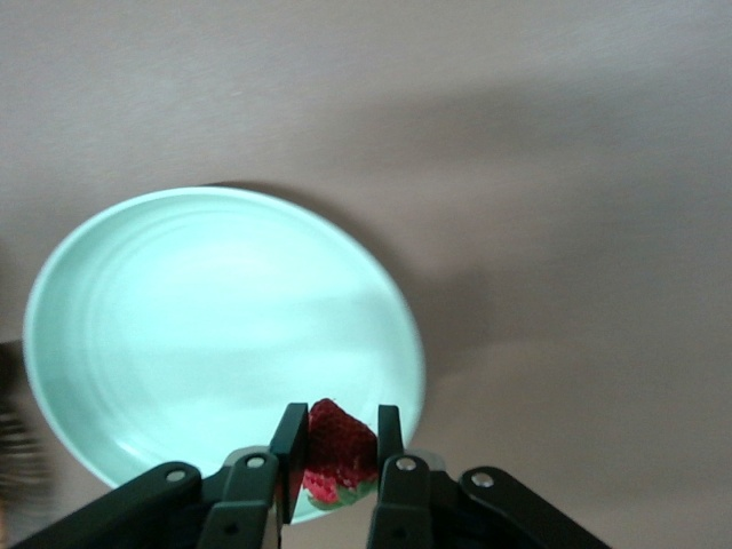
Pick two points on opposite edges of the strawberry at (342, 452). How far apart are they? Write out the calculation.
True span ≈ 3.2 cm
Endpoints: (336, 508), (347, 412)
Apparent span = √((347 − 336)² + (508 − 412)²) = 97 px
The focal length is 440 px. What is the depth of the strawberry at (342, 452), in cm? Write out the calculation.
Depth = focal length × true span / apparent span = 440 × 3.2 / 97 = 14.5 cm
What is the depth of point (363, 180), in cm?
21.4
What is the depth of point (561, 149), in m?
0.210
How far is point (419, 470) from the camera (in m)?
0.115
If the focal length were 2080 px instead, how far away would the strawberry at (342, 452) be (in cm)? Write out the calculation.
Depth = focal length × true span / apparent span = 2080 × 3.2 / 97 = 68.6 cm
